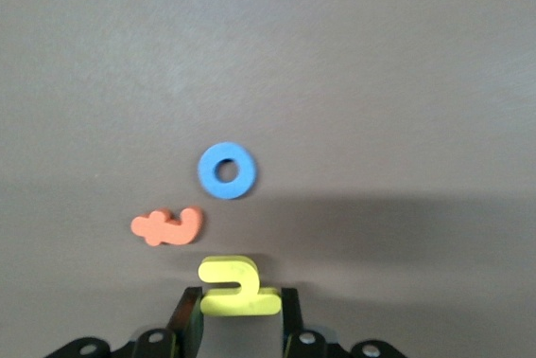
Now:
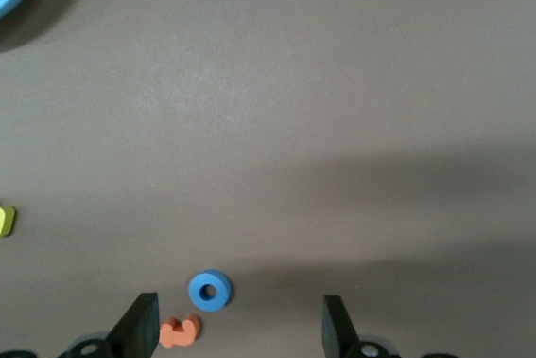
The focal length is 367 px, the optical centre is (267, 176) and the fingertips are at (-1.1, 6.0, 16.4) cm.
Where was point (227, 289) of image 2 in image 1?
[254, 168]
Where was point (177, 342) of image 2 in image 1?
[168, 239]
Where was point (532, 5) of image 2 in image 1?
out of view
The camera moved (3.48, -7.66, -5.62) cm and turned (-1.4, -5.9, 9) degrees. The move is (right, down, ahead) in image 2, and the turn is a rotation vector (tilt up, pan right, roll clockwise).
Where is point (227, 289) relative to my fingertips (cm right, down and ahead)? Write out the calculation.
Match in image 1: (254, 168)
Lens distortion: small
With the camera's turn undone = (254, 168) rotated by (1.4, 5.9, -9) degrees = (290, 158)
Shift in y = 158 - 289 = -131 px
Pixels from centre = 158 - 176 = -18 px
Depth = (focal length * move down - pixels from centre * move ahead) / shift = (367 * (-7.66) - (-18) * (-5.62)) / (-131) = (-2811.22 - 101.16) / (-131) = -2912.38 / (-131) = 22.2 cm
Right of the camera = (x - centre x) * depth / focal length = (227 - 267) * 22.2 / 367 = -2.4 cm
Down from the camera = (y - centre y) * depth / focal length = (289 - 176) * 22.2 / 367 = 6.8 cm
From the fingertips = (right, down, depth) - fingertips = (-2.4, 6.8, 22.2) - (-1.1, 6.0, 16.4) = (-1.3, 0.8, 5.8) cm
If I closed now, would that point be between the fingertips? no
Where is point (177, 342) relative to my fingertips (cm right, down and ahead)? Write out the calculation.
Match in image 1: (168, 239)
Lens distortion: small
With the camera's turn undone = (168, 239) rotated by (1.4, 5.9, -9) degrees = (218, 240)
Shift in y = 240 - 342 = -102 px
Pixels from centre = 240 - 176 = 64 px
Depth = (focal length * move down - pixels from centre * move ahead) / shift = (367 * (-7.66) - 64 * (-5.62)) / (-102) = (-2811.22 - (-359.68)) / (-102) = -2451.54 / (-102) = 24.0 cm
Right of the camera = (x - centre x) * depth / focal length = (177 - 267) * 24.0 / 367 = -5.9 cm
Down from the camera = (y - centre y) * depth / focal length = (342 - 176) * 24.0 / 367 = 10.9 cm
From the fingertips = (right, down, depth) - fingertips = (-5.9, 10.9, 24.0) - (-1.1, 6.0, 16.4) = (-4.8, 4.9, 7.6) cm
If I closed now, would that point be between the fingertips? no
